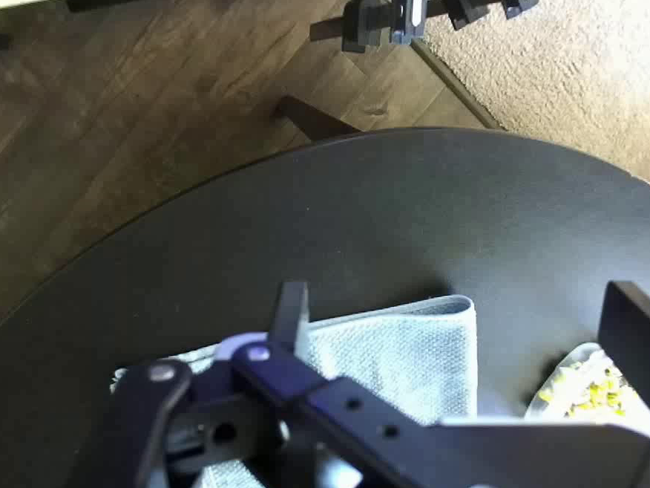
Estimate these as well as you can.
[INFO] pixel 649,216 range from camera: 52.4 cm
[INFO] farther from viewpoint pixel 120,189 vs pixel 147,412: Pixel 120,189
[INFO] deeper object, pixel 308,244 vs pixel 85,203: Pixel 85,203
